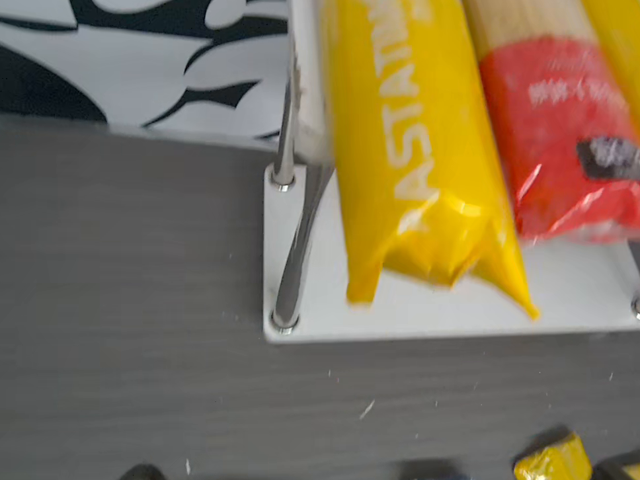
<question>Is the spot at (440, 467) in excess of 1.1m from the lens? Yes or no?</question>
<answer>no</answer>
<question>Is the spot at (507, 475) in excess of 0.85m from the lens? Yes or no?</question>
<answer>no</answer>
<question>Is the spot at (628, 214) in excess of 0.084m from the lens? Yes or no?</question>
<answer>yes</answer>
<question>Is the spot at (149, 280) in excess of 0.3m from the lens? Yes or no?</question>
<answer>yes</answer>
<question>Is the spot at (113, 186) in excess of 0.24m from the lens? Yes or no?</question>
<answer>yes</answer>
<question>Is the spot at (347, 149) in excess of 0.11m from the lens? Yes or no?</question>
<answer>yes</answer>
